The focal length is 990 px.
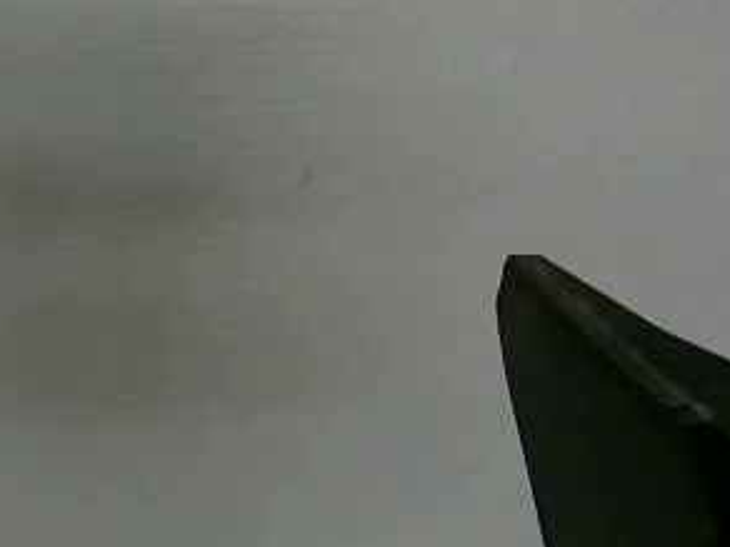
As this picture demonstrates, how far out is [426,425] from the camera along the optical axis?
13.26 inches

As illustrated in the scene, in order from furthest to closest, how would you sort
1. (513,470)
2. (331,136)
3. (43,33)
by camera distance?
1. (513,470)
2. (331,136)
3. (43,33)

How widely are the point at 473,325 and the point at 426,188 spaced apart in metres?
0.053

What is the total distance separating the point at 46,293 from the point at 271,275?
0.217ft

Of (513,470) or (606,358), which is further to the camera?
(513,470)

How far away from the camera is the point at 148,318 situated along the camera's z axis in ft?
0.953

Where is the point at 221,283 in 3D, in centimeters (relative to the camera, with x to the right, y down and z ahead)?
(-4.3, 0.3, 29.1)

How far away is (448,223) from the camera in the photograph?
302mm

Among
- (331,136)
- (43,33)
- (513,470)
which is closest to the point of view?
(43,33)

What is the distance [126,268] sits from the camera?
28.1cm

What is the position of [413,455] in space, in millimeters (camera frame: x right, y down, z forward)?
(16, 60, 342)

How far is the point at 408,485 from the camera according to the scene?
1.139ft

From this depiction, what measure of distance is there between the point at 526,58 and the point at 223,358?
0.127 m

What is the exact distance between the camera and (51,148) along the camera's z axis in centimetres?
25.9

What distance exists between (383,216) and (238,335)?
5.7 centimetres

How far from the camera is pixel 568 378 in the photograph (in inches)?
4.81

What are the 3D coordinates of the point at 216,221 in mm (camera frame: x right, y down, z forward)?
(-43, -15, 281)

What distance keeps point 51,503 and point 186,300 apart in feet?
0.273

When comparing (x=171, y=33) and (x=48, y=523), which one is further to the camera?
(x=48, y=523)

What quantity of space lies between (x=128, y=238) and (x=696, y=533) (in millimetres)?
214

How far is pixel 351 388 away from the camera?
1.054 feet

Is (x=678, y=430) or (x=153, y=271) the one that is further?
(x=153, y=271)

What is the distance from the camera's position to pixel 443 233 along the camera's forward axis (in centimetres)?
30.3
